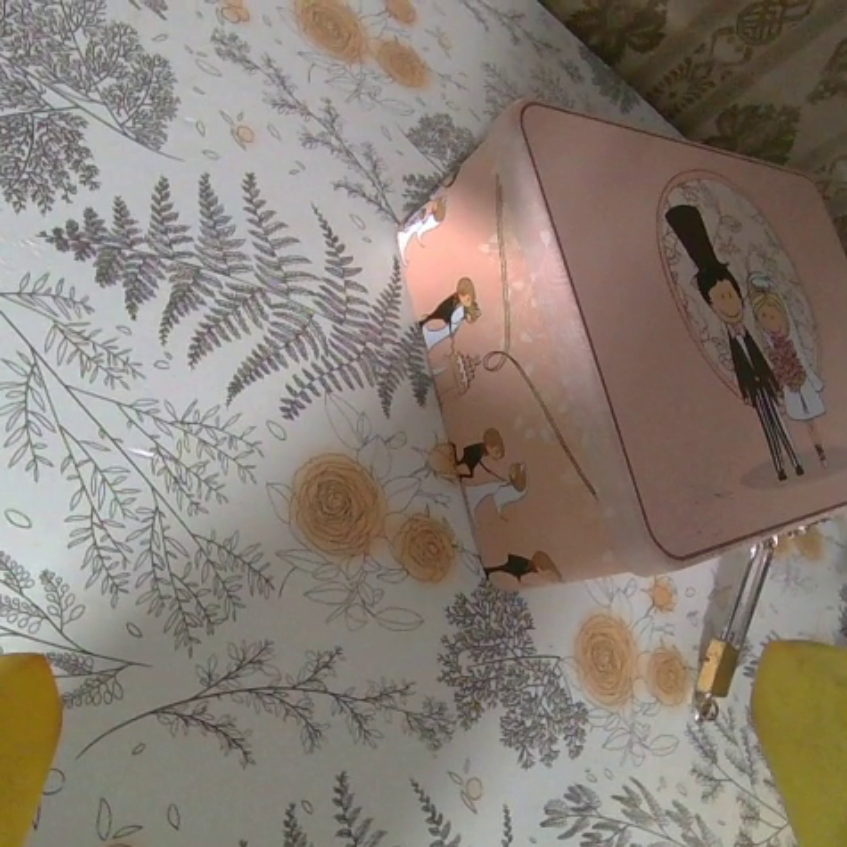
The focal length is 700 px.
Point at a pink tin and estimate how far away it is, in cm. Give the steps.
Pixel: (667, 391)
Opposite edges: (546, 106), (714, 553)
Size in the image = sqrt((714 - 546)^2 + (553 - 106)^2) = 478 px
Real size: about 17.5 cm
Distance = focal length * real size / size in the image = 700 * 17.5 / 478 = 25.6 cm
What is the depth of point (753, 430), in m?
0.273
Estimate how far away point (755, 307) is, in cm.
30.4
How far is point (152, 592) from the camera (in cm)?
21.7
